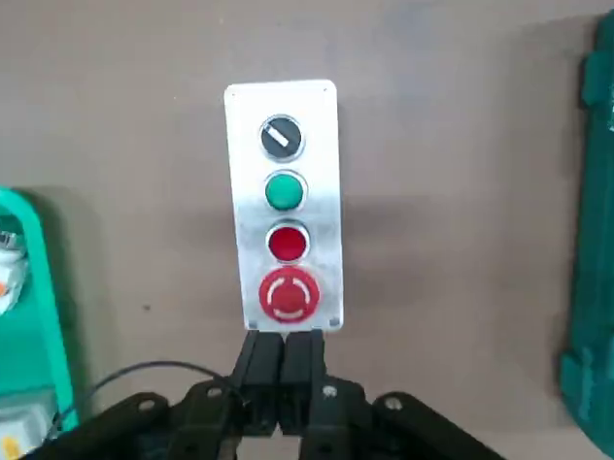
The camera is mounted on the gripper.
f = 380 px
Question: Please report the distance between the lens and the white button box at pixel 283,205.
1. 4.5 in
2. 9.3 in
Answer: 2

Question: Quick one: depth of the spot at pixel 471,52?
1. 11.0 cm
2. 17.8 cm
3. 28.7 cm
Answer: 3

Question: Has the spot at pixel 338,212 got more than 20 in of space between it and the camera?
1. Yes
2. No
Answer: 2

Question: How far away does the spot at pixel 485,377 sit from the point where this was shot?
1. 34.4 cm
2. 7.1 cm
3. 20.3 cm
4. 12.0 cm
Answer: 1

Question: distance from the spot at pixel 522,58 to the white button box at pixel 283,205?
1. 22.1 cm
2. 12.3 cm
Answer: 1

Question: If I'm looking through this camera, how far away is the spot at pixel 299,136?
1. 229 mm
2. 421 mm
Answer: 1

